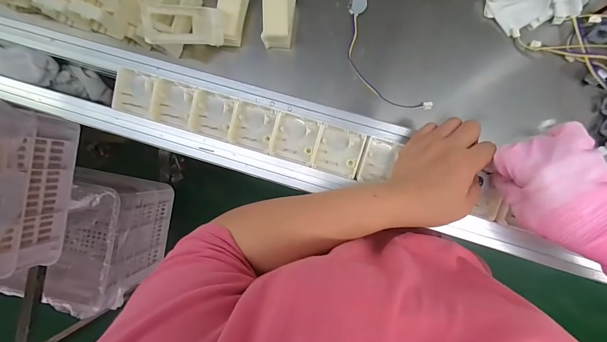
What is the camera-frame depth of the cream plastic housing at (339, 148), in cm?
34.4
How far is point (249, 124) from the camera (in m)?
0.346
